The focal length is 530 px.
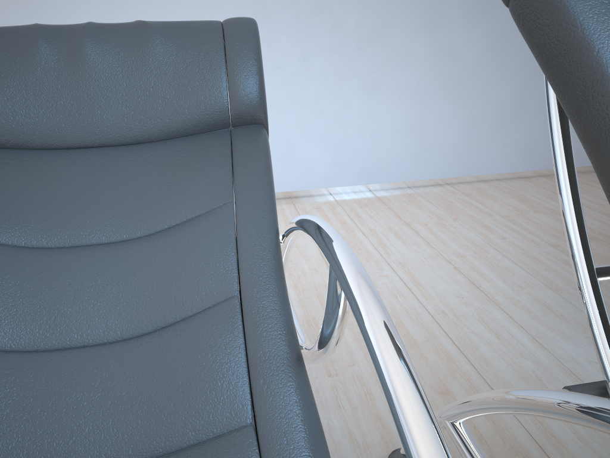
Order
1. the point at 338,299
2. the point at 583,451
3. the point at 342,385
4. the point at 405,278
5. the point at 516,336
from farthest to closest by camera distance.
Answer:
the point at 405,278
the point at 516,336
the point at 342,385
the point at 583,451
the point at 338,299

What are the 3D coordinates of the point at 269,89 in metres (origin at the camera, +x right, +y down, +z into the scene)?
(-0.20, -0.78, 2.94)

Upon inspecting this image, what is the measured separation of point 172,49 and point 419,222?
1802mm

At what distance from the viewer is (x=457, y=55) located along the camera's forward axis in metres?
3.06

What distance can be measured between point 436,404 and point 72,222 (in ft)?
3.22

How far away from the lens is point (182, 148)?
1.10 m

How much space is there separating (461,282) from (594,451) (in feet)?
2.88

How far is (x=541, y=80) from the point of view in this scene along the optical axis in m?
3.21

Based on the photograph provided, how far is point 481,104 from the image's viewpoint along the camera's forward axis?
3190 mm

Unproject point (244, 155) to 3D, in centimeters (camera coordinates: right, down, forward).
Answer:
(-12, -15, 106)

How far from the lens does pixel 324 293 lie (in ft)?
6.48

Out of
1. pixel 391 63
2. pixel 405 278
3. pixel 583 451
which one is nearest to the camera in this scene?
pixel 583 451

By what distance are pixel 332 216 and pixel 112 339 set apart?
204 centimetres

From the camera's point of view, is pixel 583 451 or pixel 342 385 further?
pixel 342 385

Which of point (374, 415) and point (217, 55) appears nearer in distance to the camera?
point (217, 55)

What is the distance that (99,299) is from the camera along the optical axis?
865mm

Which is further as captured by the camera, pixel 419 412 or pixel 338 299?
pixel 338 299

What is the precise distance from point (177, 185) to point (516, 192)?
2561 mm

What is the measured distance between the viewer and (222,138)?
1116 millimetres

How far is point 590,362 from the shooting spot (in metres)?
1.51

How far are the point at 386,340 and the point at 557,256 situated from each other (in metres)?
2.01

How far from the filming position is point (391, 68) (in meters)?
3.02

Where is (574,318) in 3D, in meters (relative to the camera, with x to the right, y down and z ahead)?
(0.89, 0.30, 1.74)
